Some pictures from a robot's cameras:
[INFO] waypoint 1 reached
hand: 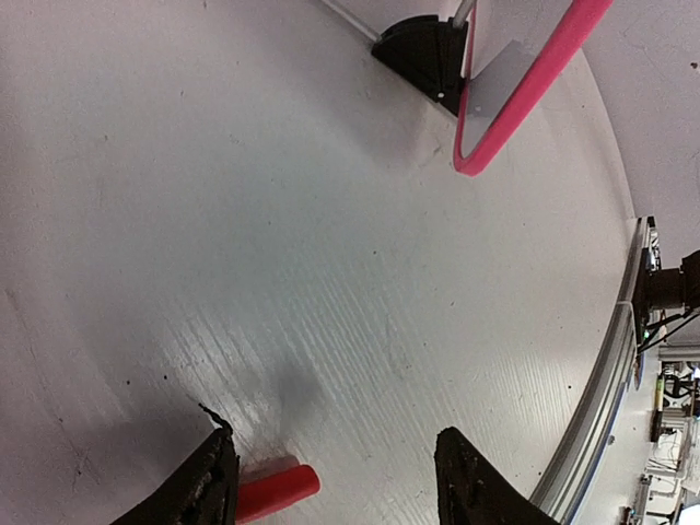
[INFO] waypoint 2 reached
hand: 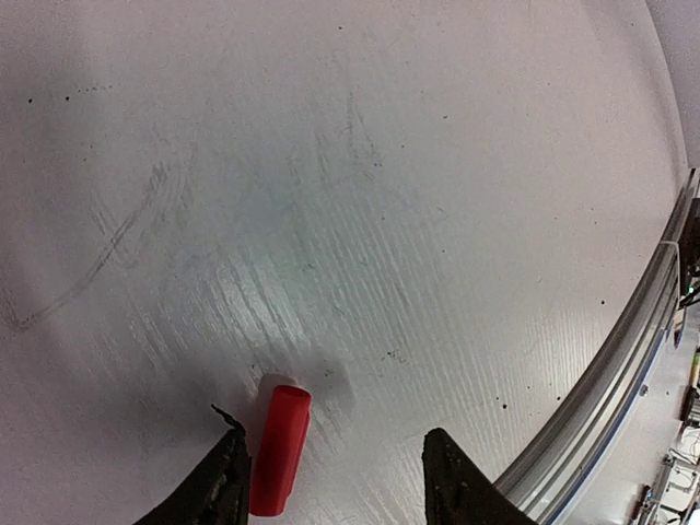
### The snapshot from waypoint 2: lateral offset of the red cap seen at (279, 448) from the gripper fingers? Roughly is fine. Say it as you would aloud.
two centimetres left

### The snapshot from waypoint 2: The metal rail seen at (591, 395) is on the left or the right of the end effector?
right

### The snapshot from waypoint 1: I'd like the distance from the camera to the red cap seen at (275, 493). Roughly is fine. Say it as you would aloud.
ten centimetres

